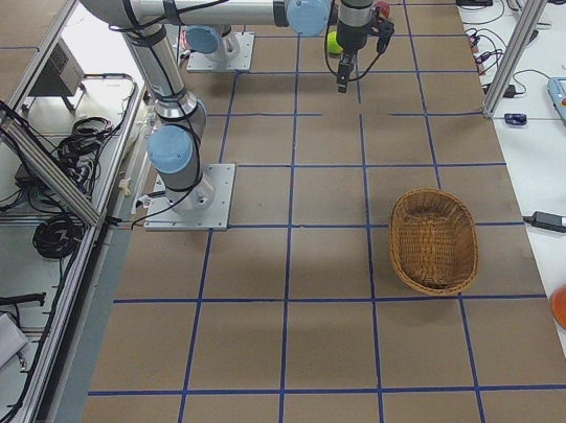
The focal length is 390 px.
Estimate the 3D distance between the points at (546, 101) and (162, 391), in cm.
170.9
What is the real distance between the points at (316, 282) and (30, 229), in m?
1.696
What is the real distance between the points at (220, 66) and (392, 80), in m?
0.690
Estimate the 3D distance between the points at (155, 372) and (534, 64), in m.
1.884
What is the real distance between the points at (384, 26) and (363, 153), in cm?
48.7
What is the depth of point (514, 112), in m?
1.531
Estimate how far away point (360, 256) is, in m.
1.128
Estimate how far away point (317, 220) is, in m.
1.191
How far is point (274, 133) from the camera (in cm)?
138.2
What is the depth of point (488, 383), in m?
0.951
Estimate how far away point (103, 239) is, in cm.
203.9
